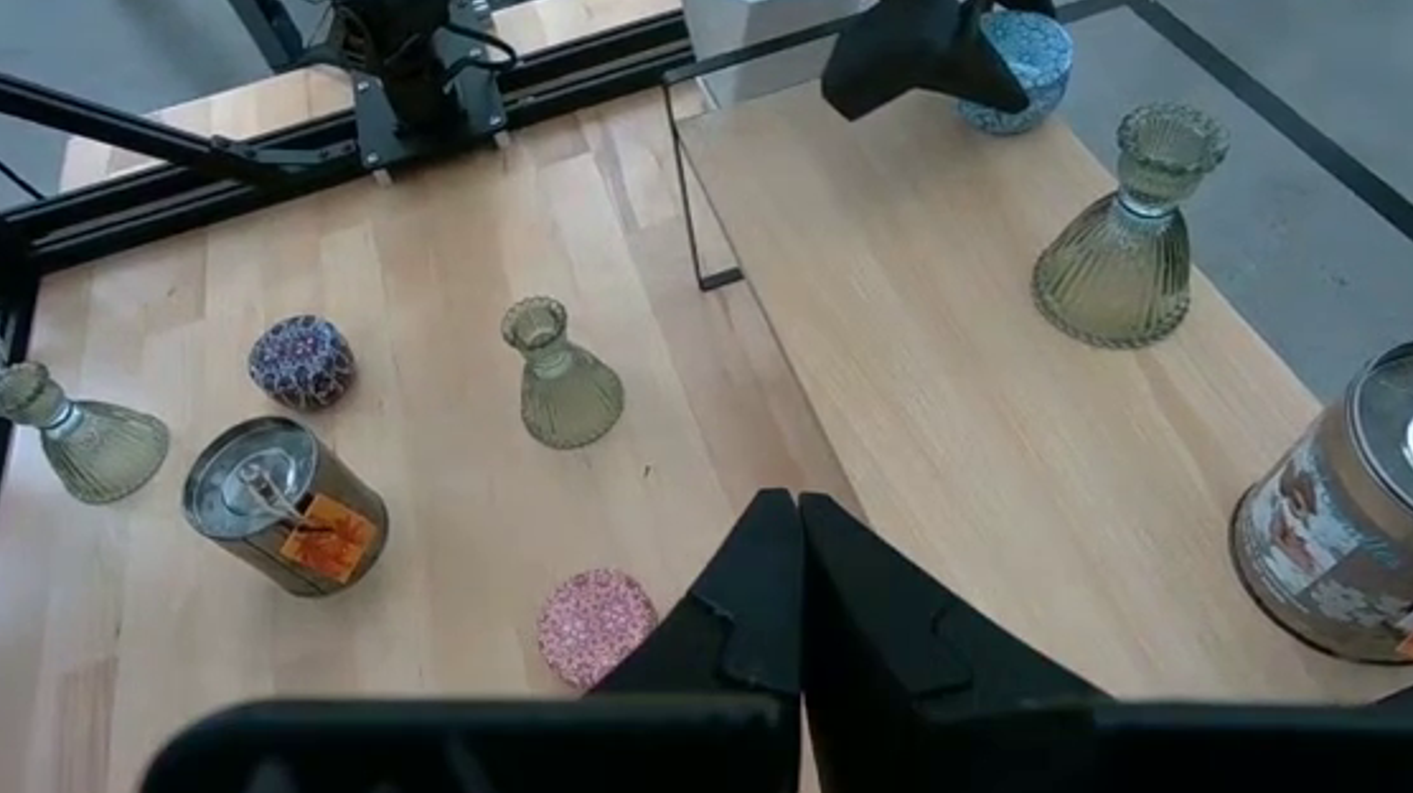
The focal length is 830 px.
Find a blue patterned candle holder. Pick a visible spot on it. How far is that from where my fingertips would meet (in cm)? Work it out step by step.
Where the fingertips would meet: at (802, 531), depth ≈ 10.9 cm
Blue patterned candle holder: at (301, 359), depth ≈ 55.0 cm
Ahead = object depth - fingertip depth = 55.0 - 10.9 = 44.1 cm
Right of the fingertips ≈ -29.3 cm
Down from the fingertips ≈ -4.0 cm
Total distance = √(ahead² + right² + down²) = √(44.1² + (-29.3)² + (-4.0)²) = 53.1 cm
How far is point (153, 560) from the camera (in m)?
0.525
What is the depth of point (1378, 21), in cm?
191.5
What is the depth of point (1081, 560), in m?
0.316
